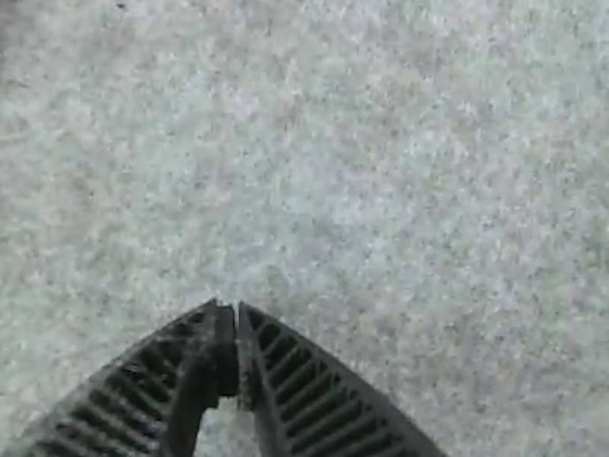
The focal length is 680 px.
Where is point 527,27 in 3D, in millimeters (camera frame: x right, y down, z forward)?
(48, -43, 150)

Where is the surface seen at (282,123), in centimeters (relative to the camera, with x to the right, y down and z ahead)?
(-0.5, -2.2, 14.1)

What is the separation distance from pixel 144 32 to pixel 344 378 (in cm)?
8.2

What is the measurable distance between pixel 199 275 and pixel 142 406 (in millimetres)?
39

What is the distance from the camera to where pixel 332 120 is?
0.466ft

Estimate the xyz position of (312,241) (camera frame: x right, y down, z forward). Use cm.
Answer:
(0.2, 0.3, 13.9)

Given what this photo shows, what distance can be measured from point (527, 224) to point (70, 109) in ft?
0.321

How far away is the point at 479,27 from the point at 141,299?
0.092 meters

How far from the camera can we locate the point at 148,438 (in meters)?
0.094

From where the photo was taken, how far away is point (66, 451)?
9.0 centimetres

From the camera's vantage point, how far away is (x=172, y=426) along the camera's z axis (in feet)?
0.315

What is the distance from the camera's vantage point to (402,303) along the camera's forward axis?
0.141 metres

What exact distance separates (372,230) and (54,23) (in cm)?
7.8

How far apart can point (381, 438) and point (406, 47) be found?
8.6 cm

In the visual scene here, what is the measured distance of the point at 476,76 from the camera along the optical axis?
147 mm

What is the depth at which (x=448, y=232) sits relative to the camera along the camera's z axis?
5.65 inches

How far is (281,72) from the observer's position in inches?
5.57

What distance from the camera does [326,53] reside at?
0.469 ft
